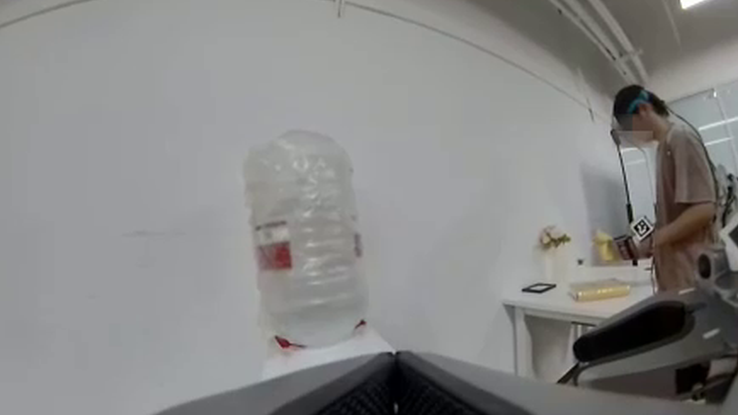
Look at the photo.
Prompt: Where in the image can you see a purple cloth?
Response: I can't tell, because I don't see any purple cloth.

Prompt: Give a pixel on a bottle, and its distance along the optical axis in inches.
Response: (301,237), 20 in

